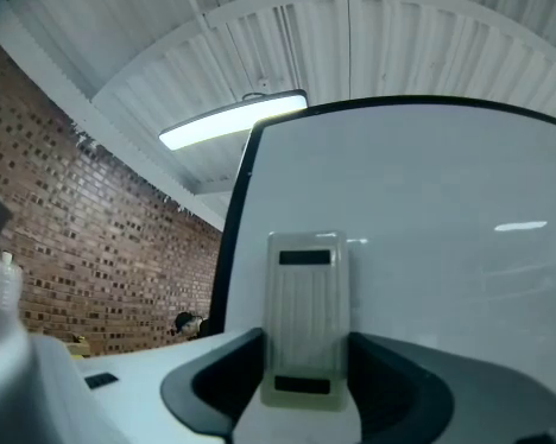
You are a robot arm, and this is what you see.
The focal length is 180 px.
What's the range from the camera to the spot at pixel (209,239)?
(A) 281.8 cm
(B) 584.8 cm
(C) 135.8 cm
A
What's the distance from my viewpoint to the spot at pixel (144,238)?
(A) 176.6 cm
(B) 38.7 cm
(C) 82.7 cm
A
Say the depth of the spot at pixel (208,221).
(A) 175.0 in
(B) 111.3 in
B
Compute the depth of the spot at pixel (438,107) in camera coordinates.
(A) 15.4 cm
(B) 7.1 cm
A
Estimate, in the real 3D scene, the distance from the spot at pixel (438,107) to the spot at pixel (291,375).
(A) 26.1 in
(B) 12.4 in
B
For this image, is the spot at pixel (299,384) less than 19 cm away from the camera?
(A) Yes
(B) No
A
